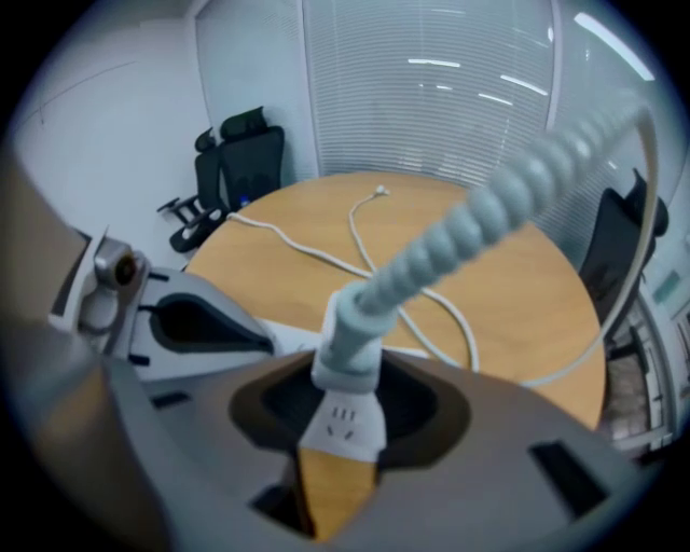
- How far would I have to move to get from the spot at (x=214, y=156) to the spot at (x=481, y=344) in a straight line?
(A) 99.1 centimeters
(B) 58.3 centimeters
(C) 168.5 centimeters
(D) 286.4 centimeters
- C
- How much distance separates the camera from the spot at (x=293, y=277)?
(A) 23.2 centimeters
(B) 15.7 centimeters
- A
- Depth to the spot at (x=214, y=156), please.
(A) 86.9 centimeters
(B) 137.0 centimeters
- A
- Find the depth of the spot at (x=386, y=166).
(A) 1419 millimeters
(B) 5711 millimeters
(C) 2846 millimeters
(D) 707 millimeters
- D
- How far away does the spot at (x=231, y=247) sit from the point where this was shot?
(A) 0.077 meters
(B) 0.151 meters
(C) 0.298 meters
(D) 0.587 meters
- C
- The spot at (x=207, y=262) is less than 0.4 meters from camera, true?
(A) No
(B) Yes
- B
